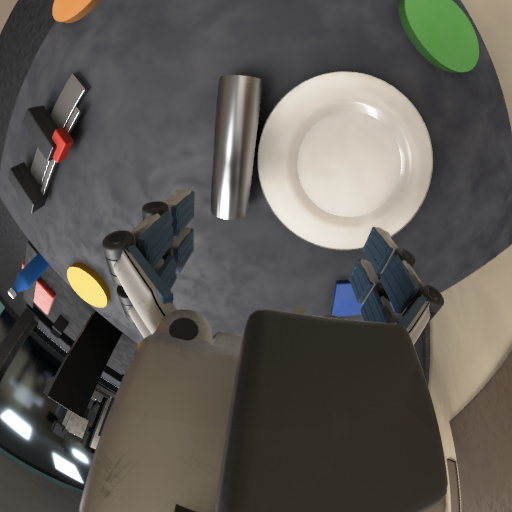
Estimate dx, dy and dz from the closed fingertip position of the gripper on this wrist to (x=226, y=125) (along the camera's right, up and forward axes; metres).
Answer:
(-0.037, 0.077, -0.016)

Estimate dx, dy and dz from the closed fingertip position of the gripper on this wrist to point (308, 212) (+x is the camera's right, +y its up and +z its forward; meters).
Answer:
(0.029, 0.026, 0.038)

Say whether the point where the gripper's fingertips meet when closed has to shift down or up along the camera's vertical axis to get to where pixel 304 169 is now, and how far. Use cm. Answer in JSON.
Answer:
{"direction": "up", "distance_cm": 5.9}

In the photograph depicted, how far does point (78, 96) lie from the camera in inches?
5.01

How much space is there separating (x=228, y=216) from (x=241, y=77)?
10.6cm

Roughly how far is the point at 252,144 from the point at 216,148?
2.6 cm

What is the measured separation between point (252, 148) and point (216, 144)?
0.027 meters

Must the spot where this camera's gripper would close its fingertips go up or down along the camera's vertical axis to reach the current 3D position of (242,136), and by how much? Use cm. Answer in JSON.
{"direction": "up", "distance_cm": 7.0}

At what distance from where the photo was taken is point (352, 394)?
2.3 centimetres

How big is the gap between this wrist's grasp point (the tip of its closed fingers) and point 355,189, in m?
0.088

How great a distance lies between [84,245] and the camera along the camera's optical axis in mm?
248

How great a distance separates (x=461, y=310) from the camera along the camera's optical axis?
0.625m

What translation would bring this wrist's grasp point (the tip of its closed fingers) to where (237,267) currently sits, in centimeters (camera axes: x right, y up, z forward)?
(-3.7, -2.5, 9.4)

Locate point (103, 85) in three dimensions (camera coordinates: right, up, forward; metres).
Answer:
(-0.147, 0.164, 0.130)

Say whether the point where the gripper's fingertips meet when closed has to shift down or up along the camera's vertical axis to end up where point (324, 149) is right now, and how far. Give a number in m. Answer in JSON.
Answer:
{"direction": "up", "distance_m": 0.074}

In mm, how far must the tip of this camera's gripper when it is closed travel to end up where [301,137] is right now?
83

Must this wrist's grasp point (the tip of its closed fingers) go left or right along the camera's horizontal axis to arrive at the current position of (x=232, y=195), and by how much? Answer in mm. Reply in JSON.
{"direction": "left", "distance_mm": 34}

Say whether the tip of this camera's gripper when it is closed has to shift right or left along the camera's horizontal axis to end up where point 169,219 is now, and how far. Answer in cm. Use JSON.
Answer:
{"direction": "left", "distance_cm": 6.0}

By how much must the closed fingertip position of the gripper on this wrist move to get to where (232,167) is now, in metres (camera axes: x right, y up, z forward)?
(-0.034, 0.051, 0.001)

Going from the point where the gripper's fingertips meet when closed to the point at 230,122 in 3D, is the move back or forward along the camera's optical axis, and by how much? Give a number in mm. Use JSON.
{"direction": "back", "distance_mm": 18}
